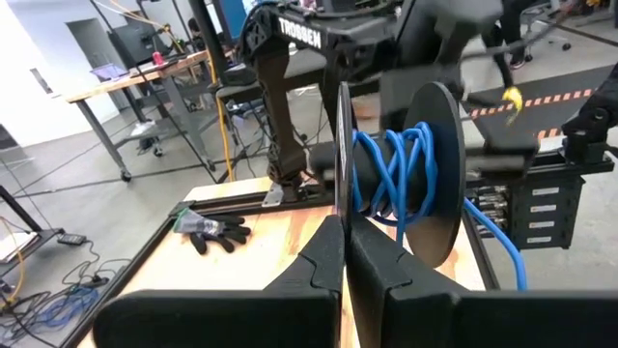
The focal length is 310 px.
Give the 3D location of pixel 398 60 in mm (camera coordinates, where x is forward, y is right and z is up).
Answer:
(305, 85, 114)

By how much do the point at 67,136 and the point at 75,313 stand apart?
4.509 meters

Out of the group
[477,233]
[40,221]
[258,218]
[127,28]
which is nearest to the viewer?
[477,233]

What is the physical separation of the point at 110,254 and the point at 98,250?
0.174m

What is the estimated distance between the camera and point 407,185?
128 millimetres

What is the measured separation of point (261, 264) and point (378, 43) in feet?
1.623

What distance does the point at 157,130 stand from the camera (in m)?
3.243

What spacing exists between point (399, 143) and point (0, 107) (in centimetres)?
630.1

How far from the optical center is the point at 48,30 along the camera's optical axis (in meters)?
4.612

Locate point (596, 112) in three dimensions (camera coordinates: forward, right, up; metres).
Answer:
(0.546, 0.503, 0.113)

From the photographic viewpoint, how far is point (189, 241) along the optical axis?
0.790 m

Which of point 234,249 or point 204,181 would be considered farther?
point 204,181

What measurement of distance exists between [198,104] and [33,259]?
1953mm

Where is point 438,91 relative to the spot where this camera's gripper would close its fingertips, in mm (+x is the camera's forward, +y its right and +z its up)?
(15, 41, 53)

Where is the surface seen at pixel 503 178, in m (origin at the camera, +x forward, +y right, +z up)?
(0.262, 0.162, -0.001)

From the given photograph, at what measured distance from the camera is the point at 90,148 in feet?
14.990

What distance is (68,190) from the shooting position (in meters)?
3.442

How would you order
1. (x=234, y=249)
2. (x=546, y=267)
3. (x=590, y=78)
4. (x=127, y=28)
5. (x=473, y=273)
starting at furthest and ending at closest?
1. (x=127, y=28)
2. (x=590, y=78)
3. (x=546, y=267)
4. (x=234, y=249)
5. (x=473, y=273)

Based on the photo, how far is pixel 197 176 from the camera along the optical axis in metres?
2.847

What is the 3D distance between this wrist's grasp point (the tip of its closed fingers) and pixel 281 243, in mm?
606

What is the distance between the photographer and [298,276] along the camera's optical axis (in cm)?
6.3

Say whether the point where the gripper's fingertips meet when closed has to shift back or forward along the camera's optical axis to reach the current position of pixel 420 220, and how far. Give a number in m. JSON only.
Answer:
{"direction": "forward", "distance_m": 0.024}

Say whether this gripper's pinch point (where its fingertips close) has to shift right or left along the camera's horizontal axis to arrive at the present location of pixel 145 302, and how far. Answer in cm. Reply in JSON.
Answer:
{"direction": "left", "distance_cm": 2.8}

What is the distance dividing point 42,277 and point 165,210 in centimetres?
89.6

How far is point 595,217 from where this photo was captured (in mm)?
1383

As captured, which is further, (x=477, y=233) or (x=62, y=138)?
(x=62, y=138)

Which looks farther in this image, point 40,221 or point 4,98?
point 4,98
